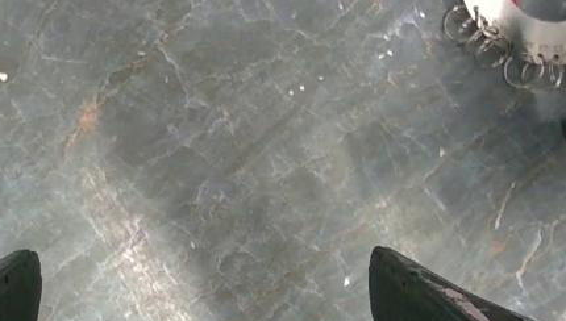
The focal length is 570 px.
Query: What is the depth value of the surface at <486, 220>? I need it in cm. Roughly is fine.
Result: 40
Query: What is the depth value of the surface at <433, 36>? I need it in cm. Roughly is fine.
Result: 38
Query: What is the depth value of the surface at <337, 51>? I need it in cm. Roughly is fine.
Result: 37
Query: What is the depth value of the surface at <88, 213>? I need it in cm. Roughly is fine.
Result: 34
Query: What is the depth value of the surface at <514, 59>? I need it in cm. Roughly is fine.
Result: 40
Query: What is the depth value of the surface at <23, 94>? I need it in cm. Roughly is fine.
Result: 33
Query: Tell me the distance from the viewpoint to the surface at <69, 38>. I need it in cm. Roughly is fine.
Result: 33
